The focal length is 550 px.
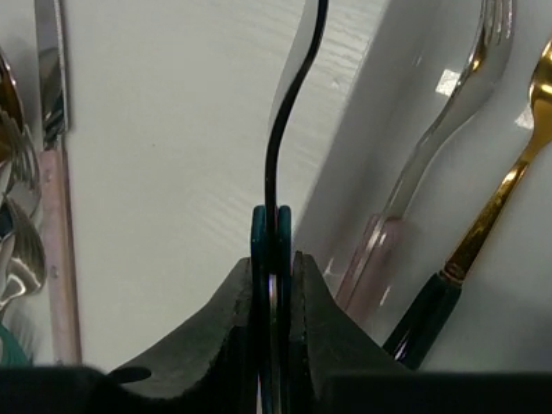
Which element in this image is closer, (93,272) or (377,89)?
(377,89)

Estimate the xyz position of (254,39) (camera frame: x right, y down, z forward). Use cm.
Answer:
(-0.8, -6.3, 20.5)

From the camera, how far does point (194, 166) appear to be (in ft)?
0.738

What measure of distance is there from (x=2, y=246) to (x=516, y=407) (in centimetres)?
30.2

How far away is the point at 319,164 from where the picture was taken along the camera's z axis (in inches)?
7.66

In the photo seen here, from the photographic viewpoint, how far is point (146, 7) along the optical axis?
23.2cm

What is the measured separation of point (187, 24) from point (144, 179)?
68 mm

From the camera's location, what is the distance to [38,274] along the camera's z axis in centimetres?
28.2

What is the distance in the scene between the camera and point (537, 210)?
0.156 meters

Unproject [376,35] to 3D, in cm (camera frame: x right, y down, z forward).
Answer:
(3.3, -5.7, 17.9)

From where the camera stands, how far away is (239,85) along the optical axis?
0.210 m

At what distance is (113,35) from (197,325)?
18.6 cm

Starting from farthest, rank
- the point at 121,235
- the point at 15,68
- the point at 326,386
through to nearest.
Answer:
1. the point at 15,68
2. the point at 121,235
3. the point at 326,386

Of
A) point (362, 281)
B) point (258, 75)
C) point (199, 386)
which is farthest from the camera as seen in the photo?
point (258, 75)

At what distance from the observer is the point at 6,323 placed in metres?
0.301

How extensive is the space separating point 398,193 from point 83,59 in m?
0.163

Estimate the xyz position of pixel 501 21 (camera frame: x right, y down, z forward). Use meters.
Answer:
(0.066, -0.054, 0.155)

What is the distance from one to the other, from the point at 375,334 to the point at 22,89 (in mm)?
213

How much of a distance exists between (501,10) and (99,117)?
0.176m

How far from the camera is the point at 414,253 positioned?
17.7cm

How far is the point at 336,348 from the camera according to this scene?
0.274 ft

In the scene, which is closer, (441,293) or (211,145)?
(441,293)

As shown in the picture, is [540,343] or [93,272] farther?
[93,272]
